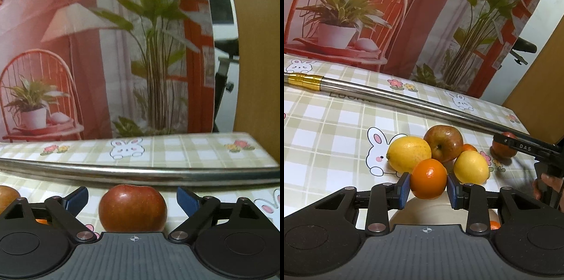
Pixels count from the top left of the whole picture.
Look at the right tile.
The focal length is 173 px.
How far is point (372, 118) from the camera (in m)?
0.30
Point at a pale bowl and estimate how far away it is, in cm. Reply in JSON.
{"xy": [431, 211], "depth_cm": 21.3}
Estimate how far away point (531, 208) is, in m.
0.07
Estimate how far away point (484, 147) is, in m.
0.39
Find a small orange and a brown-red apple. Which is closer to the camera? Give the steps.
Small orange: at (468, 147), depth ≈ 30.0 cm
Brown-red apple: at (443, 142), depth ≈ 26.2 cm
Compare the depths: 26.2 < 30.0
Answer: brown-red apple
